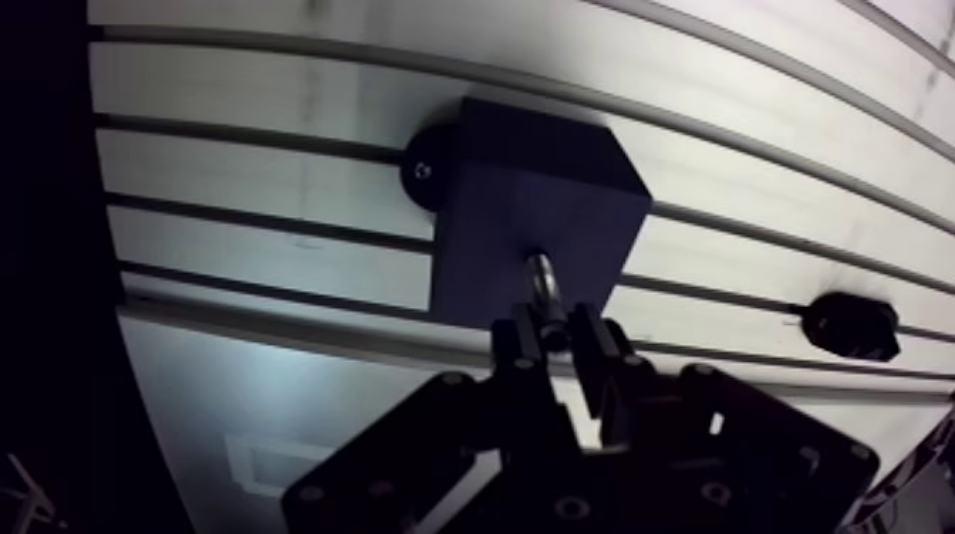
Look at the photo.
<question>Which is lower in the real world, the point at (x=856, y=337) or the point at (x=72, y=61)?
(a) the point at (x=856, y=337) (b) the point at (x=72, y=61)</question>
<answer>(b) the point at (x=72, y=61)</answer>
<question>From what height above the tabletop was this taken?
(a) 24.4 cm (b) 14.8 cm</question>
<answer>(a) 24.4 cm</answer>
